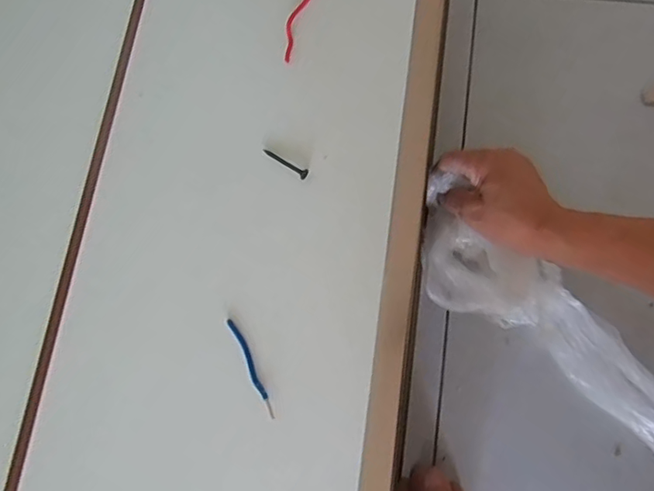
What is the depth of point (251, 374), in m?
0.321
